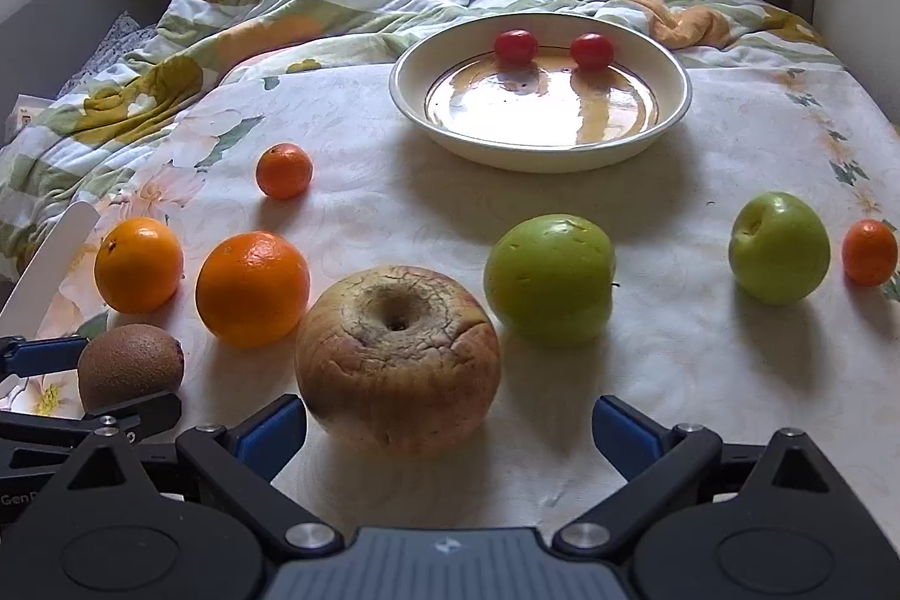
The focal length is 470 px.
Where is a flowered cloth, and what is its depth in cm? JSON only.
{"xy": [691, 355], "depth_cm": 18.3}
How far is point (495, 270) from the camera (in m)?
0.181
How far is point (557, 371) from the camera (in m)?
0.189
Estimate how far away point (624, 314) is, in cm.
20.1
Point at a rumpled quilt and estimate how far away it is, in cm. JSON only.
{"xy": [326, 9], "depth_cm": 80.8}
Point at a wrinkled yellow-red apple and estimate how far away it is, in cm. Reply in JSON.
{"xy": [398, 358], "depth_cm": 13.7}
